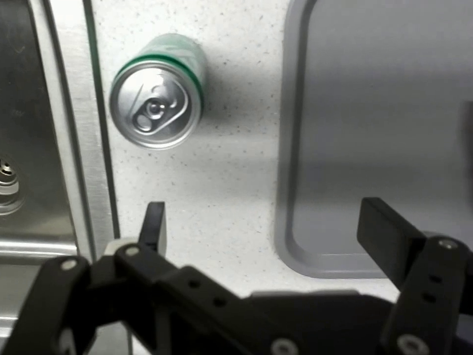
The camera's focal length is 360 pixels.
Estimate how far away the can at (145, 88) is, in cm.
20.3
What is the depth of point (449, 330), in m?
0.073
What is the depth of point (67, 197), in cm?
37.4
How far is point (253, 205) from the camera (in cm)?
35.8
